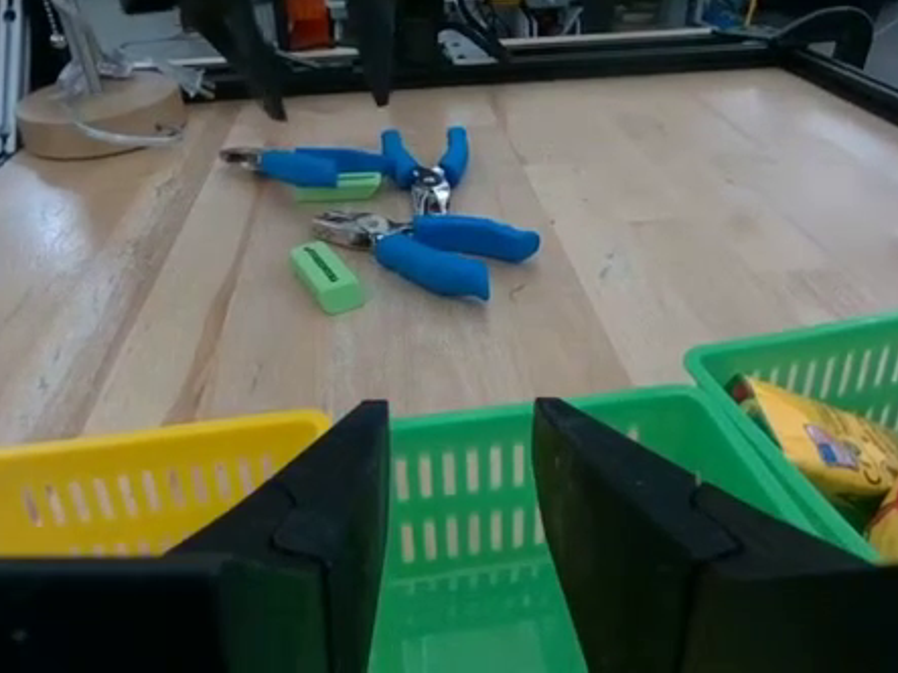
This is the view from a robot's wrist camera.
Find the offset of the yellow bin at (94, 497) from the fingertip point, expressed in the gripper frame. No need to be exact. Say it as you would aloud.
ten centimetres to the left, then six centimetres down, then six centimetres forward
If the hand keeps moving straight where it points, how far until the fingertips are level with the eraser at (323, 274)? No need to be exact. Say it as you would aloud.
twenty-four centimetres
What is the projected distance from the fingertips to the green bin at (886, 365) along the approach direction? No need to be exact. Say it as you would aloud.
ten centimetres
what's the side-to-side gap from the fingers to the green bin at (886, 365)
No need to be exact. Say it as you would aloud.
sixteen centimetres to the right
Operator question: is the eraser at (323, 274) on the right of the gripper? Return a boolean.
false
